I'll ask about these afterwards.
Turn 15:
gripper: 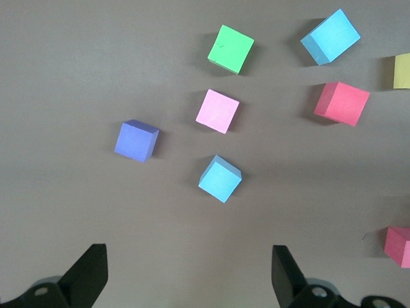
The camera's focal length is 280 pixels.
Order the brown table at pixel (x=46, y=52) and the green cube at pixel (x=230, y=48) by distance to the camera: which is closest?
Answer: the green cube
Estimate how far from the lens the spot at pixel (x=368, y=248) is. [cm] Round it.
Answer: 61 centimeters
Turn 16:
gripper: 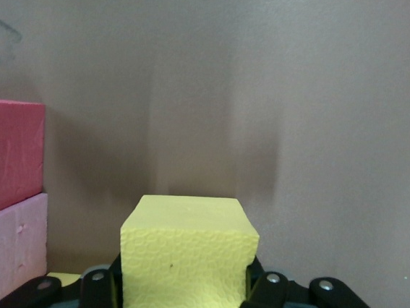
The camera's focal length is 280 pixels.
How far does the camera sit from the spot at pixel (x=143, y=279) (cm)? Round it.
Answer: 12 centimeters
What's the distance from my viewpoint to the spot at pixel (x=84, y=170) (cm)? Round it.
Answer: 19 centimeters
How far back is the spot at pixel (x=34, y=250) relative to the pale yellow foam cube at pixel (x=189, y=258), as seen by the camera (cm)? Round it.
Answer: 6 centimeters
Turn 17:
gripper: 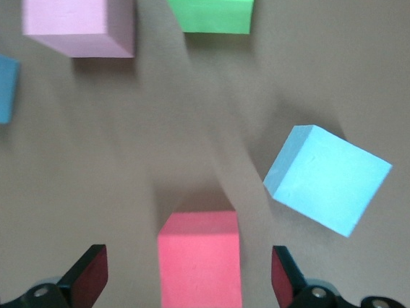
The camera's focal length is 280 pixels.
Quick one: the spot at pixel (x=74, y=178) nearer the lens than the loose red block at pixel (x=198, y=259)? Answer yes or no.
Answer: no
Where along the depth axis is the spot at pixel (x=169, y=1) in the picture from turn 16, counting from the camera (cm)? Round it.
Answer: 17 centimeters
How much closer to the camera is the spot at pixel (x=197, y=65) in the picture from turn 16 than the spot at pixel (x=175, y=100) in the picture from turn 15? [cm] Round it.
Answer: 39 centimeters
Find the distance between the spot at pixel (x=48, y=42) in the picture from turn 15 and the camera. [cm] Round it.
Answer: 55 centimeters
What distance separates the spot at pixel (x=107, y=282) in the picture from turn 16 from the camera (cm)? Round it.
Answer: 11 centimeters
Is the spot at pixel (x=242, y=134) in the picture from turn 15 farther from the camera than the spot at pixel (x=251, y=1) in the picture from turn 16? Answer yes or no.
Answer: yes
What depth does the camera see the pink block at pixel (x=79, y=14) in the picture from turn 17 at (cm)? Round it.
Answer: 20 centimeters
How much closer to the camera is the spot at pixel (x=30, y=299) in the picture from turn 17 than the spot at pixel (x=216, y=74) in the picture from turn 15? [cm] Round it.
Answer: 45 centimeters
